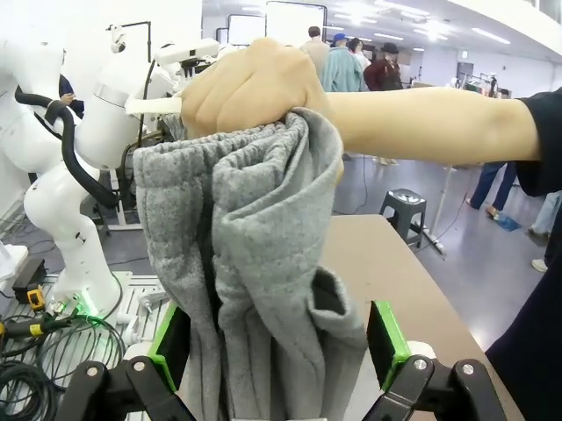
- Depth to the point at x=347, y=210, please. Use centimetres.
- About 283.8 cm.
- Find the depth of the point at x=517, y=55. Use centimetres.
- Around 402.7 cm.
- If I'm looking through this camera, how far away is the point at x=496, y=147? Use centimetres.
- I'd estimate 29.7 cm.
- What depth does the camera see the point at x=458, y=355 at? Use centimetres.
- 48.3 cm from the camera.
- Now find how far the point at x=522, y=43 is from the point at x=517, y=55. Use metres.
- That's roughly 0.861 m.
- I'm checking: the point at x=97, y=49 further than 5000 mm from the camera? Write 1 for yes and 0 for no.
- 0
